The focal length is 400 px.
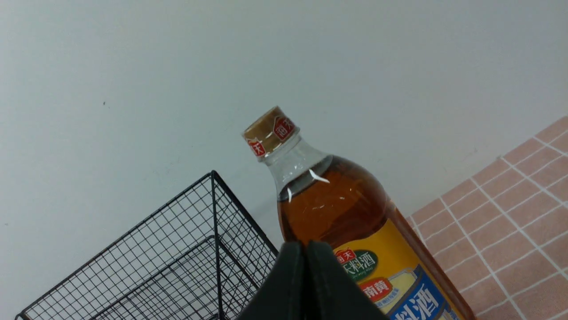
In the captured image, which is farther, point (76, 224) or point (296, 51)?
point (76, 224)

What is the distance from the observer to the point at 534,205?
1.496 ft

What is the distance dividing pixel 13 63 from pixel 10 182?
6.96 inches

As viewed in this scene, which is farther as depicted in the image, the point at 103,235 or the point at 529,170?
the point at 103,235

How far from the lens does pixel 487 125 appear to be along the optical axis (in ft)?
1.87

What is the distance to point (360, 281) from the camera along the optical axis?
28.7 centimetres

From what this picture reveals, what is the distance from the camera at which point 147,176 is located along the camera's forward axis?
599 mm

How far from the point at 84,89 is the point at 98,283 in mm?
314

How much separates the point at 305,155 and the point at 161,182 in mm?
383

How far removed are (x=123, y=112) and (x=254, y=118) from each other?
0.18m

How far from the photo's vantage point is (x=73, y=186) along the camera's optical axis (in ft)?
1.98

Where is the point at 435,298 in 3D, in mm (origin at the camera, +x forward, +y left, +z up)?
(286, -101, -93)

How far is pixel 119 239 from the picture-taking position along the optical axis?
1.947 feet

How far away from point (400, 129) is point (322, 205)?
0.34 m

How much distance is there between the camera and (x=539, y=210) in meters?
0.45

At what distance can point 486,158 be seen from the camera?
58.5cm

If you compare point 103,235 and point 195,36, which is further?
point 103,235

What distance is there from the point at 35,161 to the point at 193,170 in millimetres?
230

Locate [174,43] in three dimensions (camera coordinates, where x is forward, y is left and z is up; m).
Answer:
(0.539, 0.158, 0.164)

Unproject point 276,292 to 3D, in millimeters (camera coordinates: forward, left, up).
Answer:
(86, 3, -27)

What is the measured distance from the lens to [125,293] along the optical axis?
66.0 centimetres
